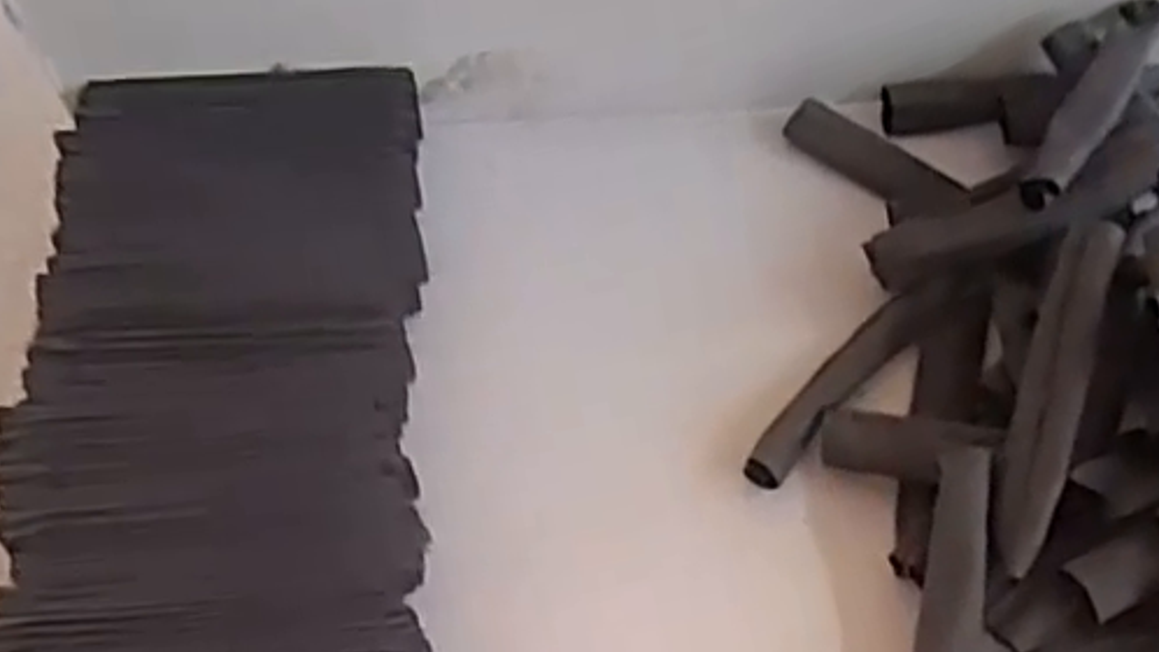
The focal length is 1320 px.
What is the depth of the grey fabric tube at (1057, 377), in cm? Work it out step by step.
Edge pixels: (1094, 223), (1007, 574)
True size ≈ 18.4 cm
Size in the image = √((1094 - 1007)² + (574 - 223)²) = 362 px
Depth = focal length · true size / size in the image = 1320 · 18.4 / 362 = 67.1 cm
